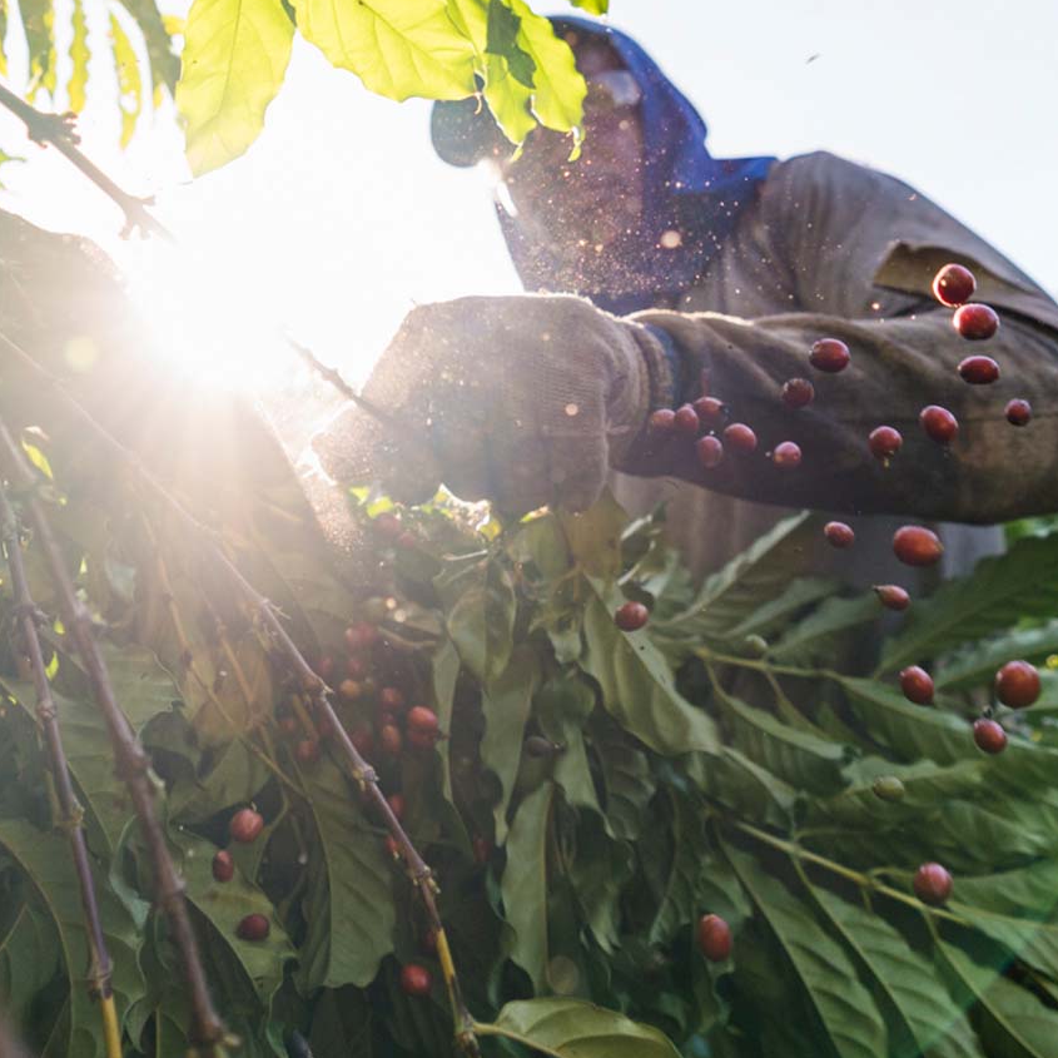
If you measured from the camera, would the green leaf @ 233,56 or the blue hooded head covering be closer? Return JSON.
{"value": "green leaf"}
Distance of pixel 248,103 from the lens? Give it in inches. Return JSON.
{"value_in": 18.4}
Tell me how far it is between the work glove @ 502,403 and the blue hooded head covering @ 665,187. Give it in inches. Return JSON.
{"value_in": 22.5}
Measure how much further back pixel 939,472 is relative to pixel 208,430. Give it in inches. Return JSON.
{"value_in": 5.2}
